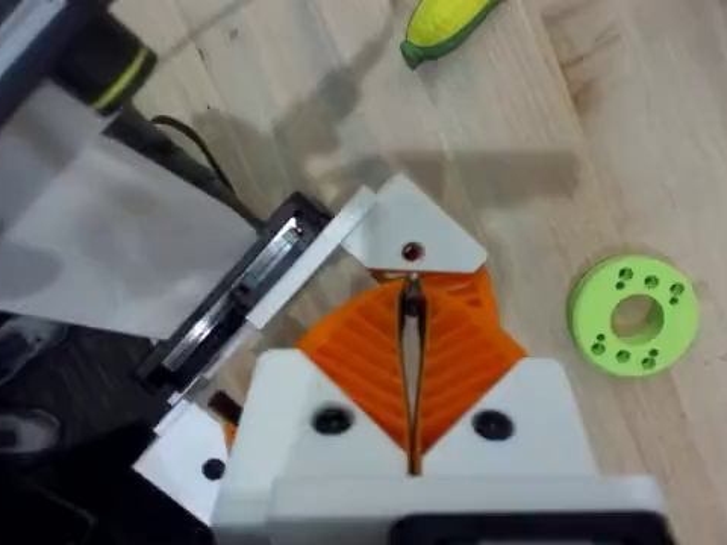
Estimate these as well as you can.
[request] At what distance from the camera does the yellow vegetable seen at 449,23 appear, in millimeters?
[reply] It's about 320 millimeters away.
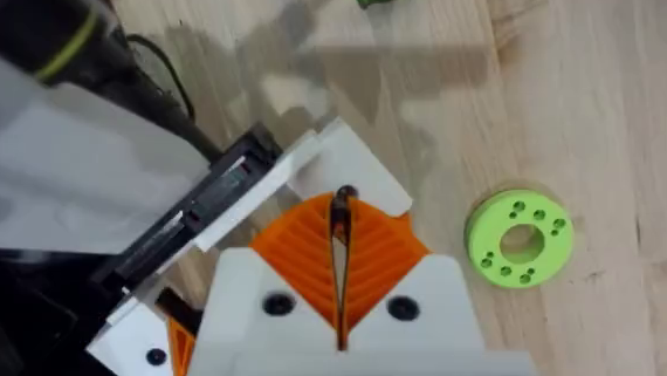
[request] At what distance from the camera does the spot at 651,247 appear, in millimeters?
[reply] It's about 368 millimeters away.
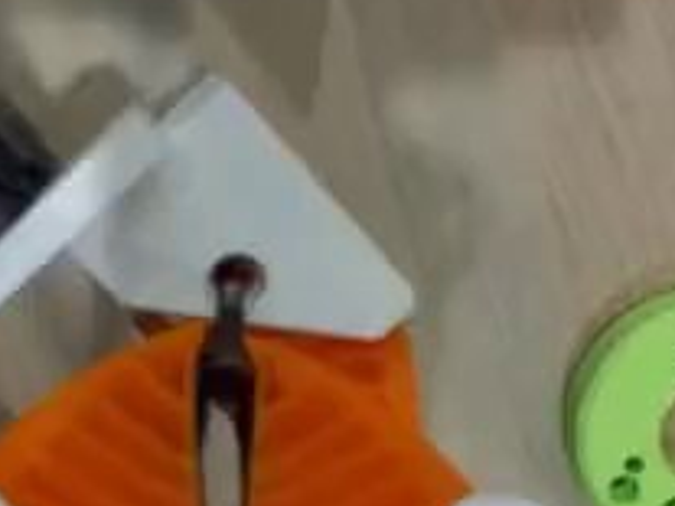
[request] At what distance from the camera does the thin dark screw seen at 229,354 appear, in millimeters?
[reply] It's about 181 millimeters away.
